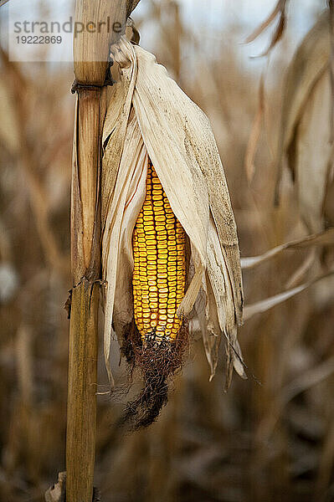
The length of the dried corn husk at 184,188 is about 272 mm.
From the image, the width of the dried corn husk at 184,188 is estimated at 97 mm.
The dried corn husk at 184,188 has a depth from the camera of 593 mm.
